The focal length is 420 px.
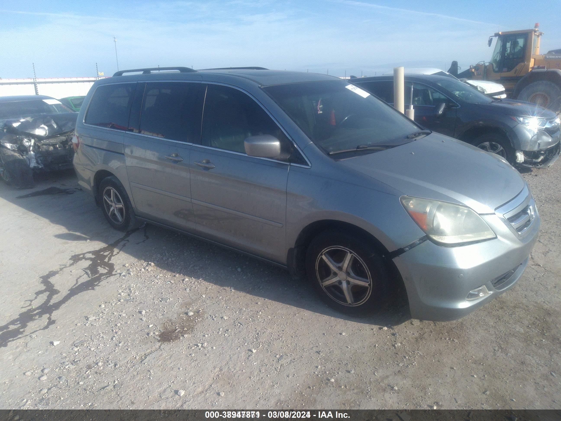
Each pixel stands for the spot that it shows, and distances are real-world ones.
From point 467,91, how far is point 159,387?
23.7ft

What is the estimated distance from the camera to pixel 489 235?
284 centimetres

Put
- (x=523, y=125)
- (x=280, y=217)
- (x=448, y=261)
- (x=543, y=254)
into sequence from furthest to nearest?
(x=523, y=125) → (x=543, y=254) → (x=280, y=217) → (x=448, y=261)

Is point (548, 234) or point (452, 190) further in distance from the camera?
point (548, 234)

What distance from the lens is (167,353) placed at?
3.07 metres

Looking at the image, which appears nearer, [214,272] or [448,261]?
[448,261]

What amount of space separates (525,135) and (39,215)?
7.60 metres

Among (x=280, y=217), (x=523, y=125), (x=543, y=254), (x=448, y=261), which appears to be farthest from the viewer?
(x=523, y=125)

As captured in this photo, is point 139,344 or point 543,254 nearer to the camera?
point 139,344

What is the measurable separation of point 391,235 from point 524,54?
50.1 feet

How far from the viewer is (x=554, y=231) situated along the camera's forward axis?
4.75 metres

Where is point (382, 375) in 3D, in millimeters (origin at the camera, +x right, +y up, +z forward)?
(664, -1077, 2766)

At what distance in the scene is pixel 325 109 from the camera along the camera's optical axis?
3850mm

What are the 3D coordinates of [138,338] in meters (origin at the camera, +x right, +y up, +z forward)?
(-1.10, -0.99, 3.27)

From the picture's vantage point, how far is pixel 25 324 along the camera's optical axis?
3549mm

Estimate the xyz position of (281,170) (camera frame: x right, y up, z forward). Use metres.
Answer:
(0.01, 0.32, 3.39)

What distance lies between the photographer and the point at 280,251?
357 cm

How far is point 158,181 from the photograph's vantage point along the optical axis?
4402mm

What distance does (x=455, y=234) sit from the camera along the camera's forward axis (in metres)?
2.79

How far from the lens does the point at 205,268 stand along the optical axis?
4.34 meters

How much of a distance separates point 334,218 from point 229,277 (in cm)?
148

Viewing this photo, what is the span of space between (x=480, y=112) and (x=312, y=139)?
4.95m

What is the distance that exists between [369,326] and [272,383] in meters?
0.94
